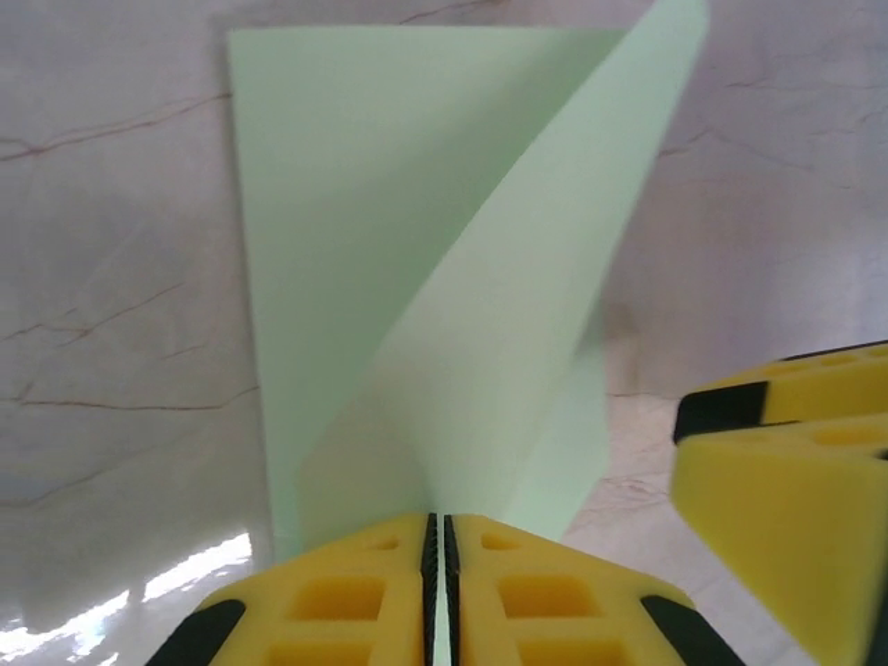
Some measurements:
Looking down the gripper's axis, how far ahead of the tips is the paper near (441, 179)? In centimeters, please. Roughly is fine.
6 centimeters.
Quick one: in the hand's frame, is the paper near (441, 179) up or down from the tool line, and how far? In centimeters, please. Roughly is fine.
Up: 5 centimeters.
